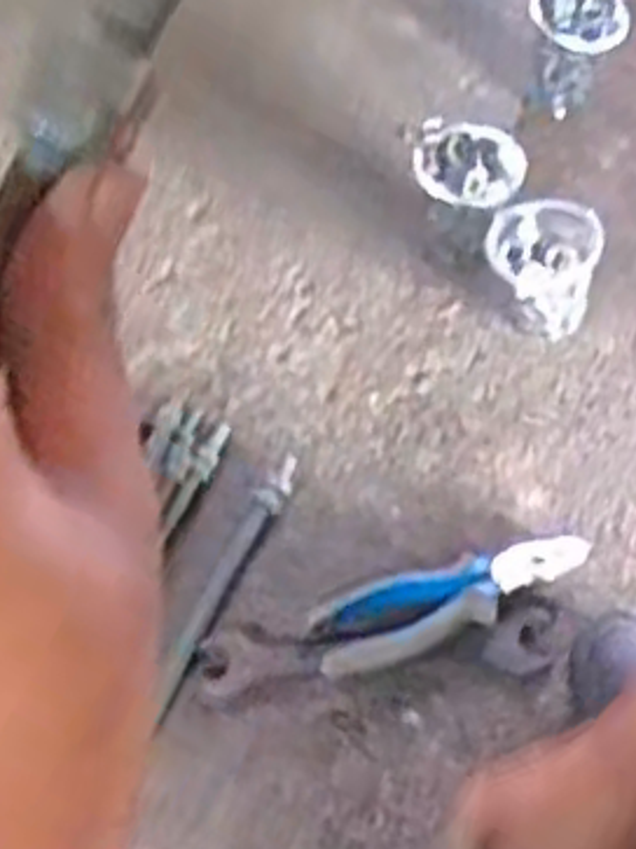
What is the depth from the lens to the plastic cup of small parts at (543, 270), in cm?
89.2
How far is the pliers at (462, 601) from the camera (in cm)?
78.6
